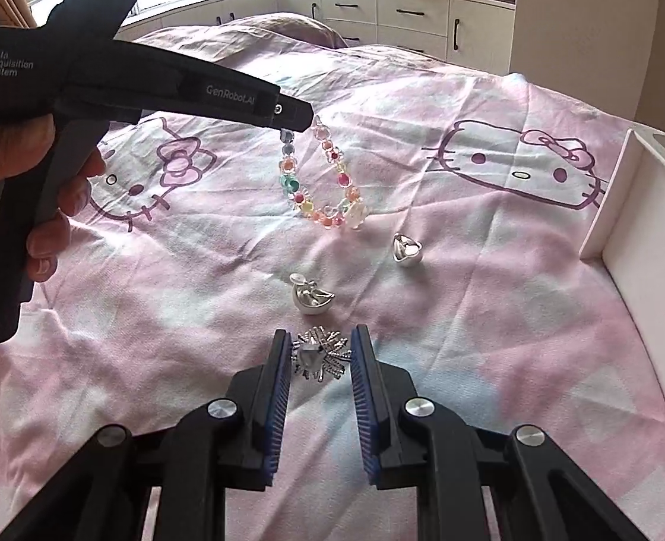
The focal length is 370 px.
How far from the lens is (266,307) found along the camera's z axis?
216 mm

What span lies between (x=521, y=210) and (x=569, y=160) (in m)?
0.097

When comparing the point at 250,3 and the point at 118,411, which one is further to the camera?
the point at 250,3

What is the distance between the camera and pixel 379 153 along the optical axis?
309 mm

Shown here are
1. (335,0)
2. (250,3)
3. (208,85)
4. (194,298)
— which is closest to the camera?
(208,85)

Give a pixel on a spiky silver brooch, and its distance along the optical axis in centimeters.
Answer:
[319, 358], 11.8 centimeters

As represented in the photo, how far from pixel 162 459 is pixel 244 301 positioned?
0.522 ft

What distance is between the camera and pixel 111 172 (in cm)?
30.8

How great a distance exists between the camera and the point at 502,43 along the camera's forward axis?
1012 mm

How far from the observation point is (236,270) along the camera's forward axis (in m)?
0.238

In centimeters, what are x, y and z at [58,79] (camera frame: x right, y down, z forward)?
(-7.9, -5.3, 7.2)

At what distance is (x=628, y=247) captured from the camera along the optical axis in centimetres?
17.6

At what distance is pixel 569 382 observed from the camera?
0.157 m

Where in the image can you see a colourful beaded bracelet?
[319,182]

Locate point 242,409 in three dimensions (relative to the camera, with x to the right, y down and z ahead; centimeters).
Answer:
(-2.1, 3.3, 7.9)

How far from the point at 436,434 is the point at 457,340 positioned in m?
0.130

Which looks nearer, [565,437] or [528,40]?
[565,437]

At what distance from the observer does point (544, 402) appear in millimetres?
155

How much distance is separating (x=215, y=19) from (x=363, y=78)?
5.180 ft
